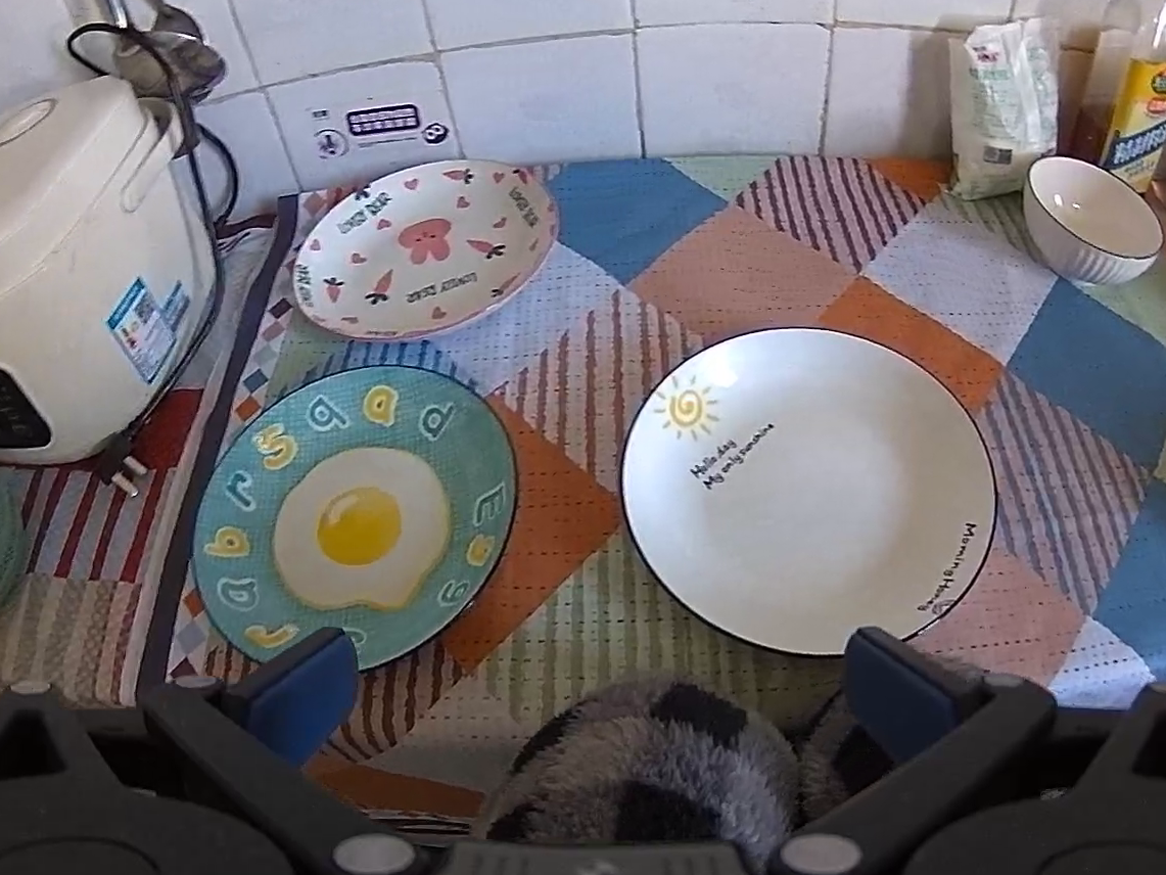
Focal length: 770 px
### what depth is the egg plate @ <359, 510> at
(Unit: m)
0.438 metres

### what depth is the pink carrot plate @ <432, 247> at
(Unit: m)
0.570 metres

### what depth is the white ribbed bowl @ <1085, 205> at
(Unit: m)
0.491 metres

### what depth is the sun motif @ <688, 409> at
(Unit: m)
0.440 metres

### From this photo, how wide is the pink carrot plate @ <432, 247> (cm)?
20.3 centimetres

